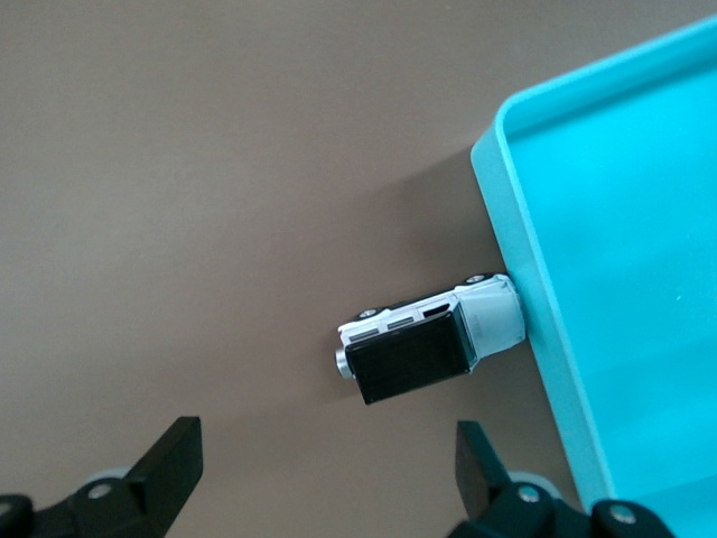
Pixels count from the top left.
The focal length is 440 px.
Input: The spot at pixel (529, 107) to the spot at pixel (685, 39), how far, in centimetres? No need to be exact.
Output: Roughly 8 centimetres
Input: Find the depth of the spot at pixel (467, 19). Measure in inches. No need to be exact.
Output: Roughly 11 inches
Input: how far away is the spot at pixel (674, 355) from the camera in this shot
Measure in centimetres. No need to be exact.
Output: Roughly 32 centimetres
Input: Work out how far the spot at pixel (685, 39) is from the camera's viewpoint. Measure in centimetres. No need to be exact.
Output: Roughly 23 centimetres
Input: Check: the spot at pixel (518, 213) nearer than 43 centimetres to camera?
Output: Yep
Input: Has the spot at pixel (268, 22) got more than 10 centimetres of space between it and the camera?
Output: Yep
